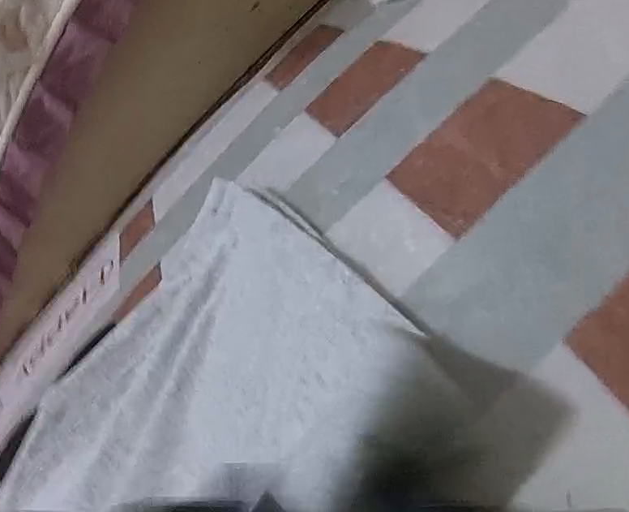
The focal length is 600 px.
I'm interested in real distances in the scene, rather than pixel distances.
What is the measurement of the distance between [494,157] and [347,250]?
0.075m

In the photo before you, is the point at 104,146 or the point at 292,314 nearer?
the point at 292,314

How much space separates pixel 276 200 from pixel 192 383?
11.3 cm

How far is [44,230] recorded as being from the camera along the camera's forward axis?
1.818 feet

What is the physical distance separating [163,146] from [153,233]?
5.43 inches

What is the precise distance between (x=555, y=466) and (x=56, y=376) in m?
0.394

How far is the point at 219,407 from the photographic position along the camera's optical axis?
249mm

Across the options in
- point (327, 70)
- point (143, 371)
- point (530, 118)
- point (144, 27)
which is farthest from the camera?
point (144, 27)

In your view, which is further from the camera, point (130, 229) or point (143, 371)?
point (130, 229)

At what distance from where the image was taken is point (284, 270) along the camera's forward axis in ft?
0.914

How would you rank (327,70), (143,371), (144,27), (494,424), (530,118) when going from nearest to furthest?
(494,424)
(530,118)
(143,371)
(327,70)
(144,27)

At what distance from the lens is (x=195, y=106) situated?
55.4 centimetres

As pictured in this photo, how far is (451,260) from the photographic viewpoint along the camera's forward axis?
21.5 cm

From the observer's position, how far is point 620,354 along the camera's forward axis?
0.476ft

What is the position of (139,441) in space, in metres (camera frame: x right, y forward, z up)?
(-0.086, 0.274, -0.088)

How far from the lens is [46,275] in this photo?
0.574m

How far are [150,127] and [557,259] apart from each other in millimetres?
450

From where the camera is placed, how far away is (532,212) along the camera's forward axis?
0.659ft

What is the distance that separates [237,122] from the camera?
477 mm

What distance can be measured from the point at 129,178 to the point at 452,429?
1.555 ft

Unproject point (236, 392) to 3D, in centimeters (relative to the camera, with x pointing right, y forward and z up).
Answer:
(-3.3, 24.7, -5.7)

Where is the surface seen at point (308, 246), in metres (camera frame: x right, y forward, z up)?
(-0.003, 0.279, 0.005)

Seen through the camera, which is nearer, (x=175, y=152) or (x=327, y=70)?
(x=327, y=70)
